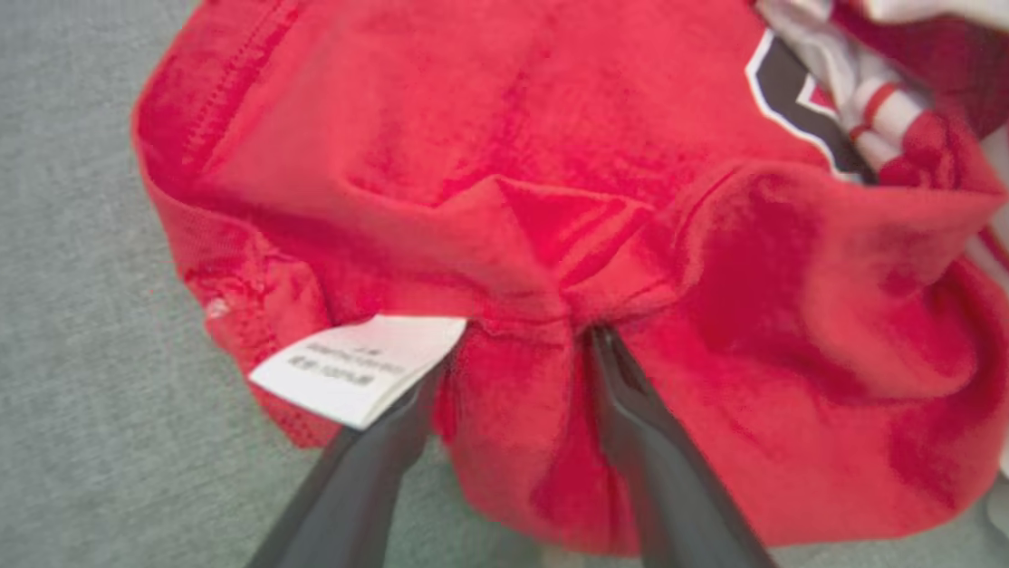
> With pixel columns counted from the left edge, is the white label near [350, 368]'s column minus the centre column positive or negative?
Negative
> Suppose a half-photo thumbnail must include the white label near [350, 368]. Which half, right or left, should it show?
Left
